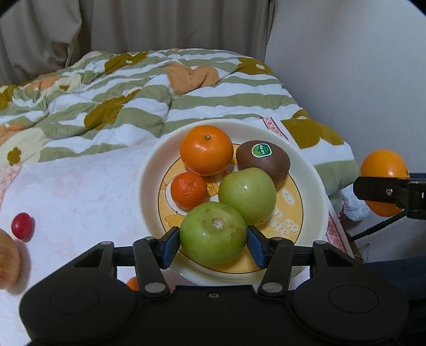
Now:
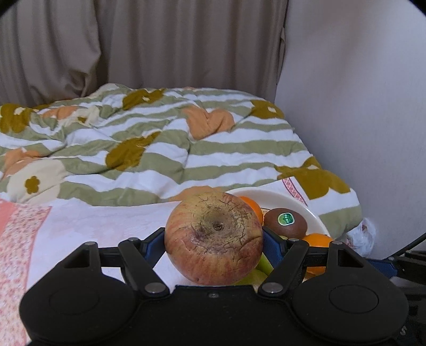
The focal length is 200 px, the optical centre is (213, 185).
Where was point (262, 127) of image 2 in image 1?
[249, 81]
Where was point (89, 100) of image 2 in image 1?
[72, 69]
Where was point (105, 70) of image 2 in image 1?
[88, 39]
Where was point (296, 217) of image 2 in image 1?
[274, 148]
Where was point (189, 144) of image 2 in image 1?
[170, 99]
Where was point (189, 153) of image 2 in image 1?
[170, 108]
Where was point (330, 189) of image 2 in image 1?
[321, 139]
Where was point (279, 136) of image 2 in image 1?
[267, 90]
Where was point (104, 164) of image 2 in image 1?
[82, 125]
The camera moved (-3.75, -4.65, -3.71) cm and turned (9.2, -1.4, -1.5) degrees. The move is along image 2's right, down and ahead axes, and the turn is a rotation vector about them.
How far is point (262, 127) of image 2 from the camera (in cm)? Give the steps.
Same point in image 1: (249, 81)
Lens distortion: too large to triangulate
Depth by eye ≈ 81.4 cm
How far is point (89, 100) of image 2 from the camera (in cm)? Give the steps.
Same point in image 1: (72, 69)
Lens distortion: too large to triangulate
Depth by eye ≈ 85.9 cm
